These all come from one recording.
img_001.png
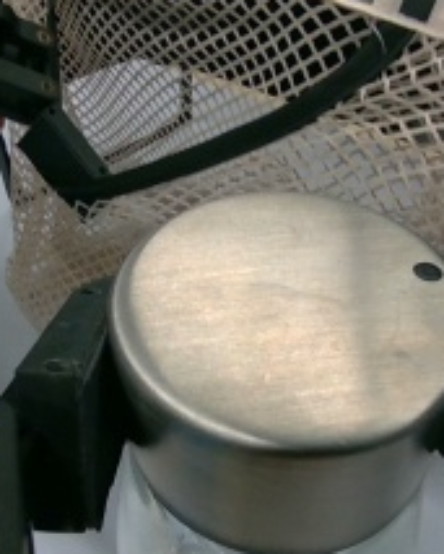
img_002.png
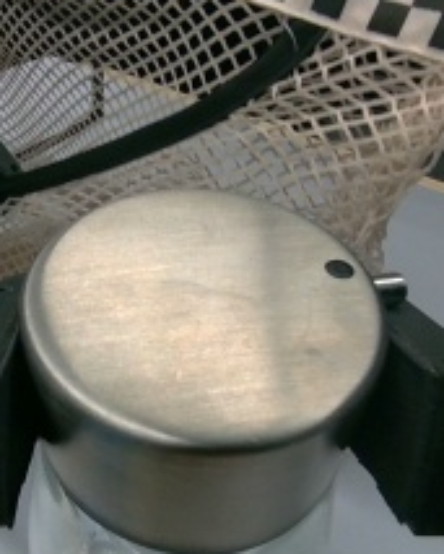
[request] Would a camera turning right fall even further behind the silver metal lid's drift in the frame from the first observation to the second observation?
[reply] yes
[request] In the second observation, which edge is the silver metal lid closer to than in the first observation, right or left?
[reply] left
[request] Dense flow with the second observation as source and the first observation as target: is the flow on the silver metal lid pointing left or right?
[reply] right
